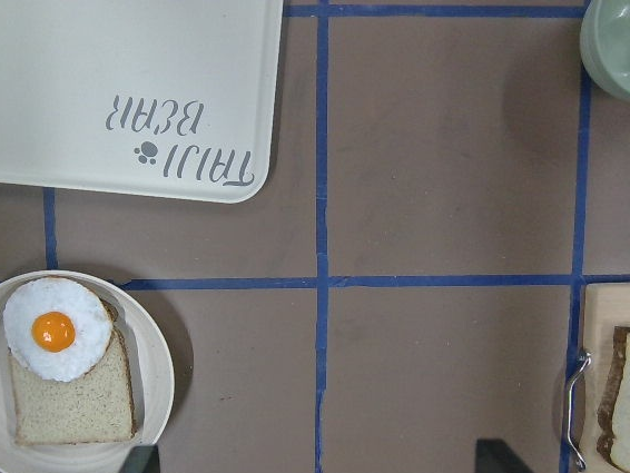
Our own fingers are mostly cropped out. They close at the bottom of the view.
how much to nudge the hand left or right for the bread at (87, 409)
Options: 18.3 cm right | 18.3 cm left
-> 18.3 cm left
Distance of the bread at (87, 409) from the lens?
Options: 93.1 cm | 46.2 cm | 65.6 cm | 32.6 cm
-> 46.2 cm
